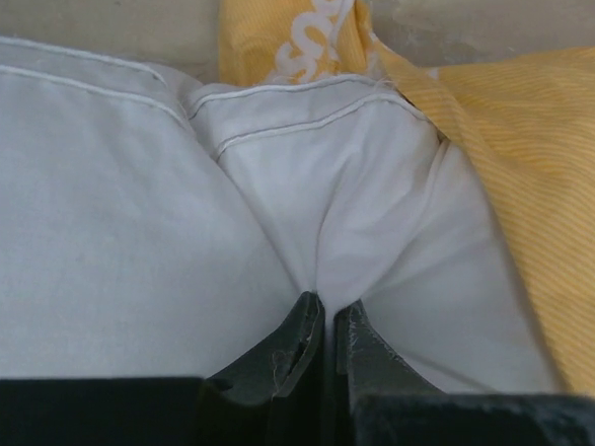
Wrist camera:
how far the surface at 143,191 from the surface at 204,272
Give it in cm. Answer: Measured point to point, the surface at 143,191 and the surface at 204,272 are 3.8 cm apart.
Work out how far the surface at 127,343 is from the camera's viewpoint. Give it in cm. Answer: The camera's distance to the surface at 127,343 comes out to 15.1 cm.
What depth does the camera see the surface at 143,191 at? Give it in cm. Answer: From where the picture was taken, the surface at 143,191 is about 16.4 cm away.
What depth would a depth sensor at the camera report for the surface at 394,81? Give it in cm. Answer: Along the camera's viewing axis, the surface at 394,81 is 16.5 cm out.
Do you think the surface at 204,272 or the surface at 561,322 is closer to the camera? Answer: Of the surface at 561,322 and the surface at 204,272, the one nearer the lens is the surface at 561,322.
How far does the camera sit from the surface at 339,181? Give it in cm. Answer: The surface at 339,181 sits 14.8 cm from the camera.
If I'm looking through this camera, how far away is the surface at 212,293? Give it in cm. Answer: The surface at 212,293 appears at a camera distance of 15.2 cm.
Length of the straight line joining the surface at 127,343 and the surface at 394,81? Give it in cm. Answer: The distance separating the surface at 127,343 and the surface at 394,81 is roughly 13.3 cm.
